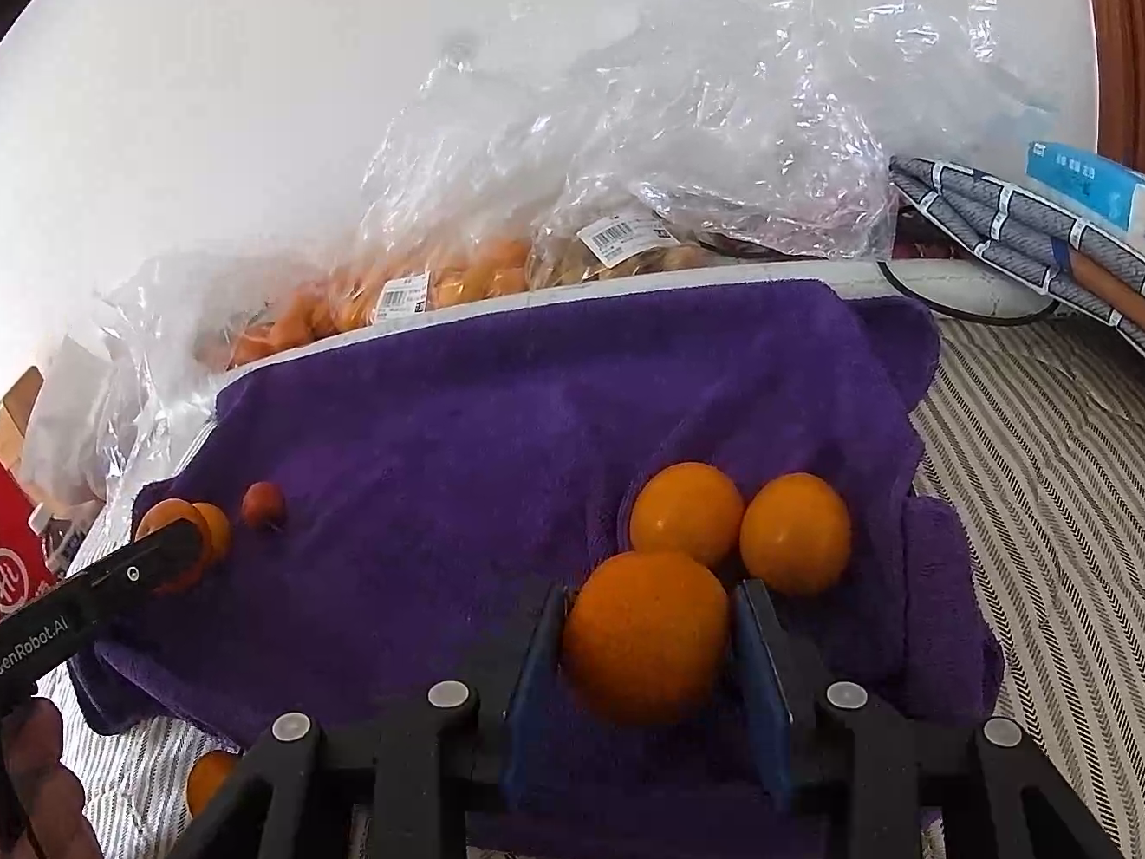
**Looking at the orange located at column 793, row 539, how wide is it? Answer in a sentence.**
The real width of the orange located at column 793, row 539 is roughly 0.030 m.

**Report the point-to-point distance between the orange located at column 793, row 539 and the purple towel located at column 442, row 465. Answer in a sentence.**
The purple towel located at column 442, row 465 lies at a distance from the orange located at column 793, row 539 of about 0.151 m.

